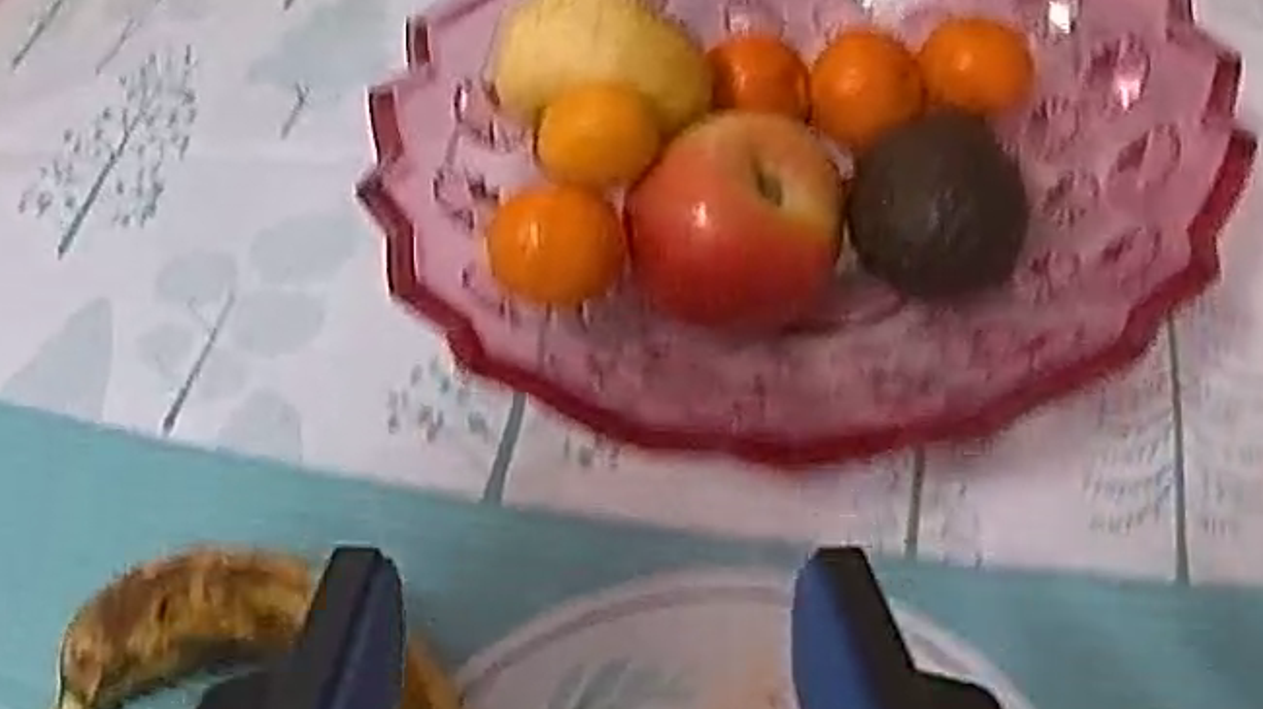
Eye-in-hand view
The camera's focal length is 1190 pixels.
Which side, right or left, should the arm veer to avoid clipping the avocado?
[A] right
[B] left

[B] left

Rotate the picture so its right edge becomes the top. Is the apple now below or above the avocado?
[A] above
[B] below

[B] below

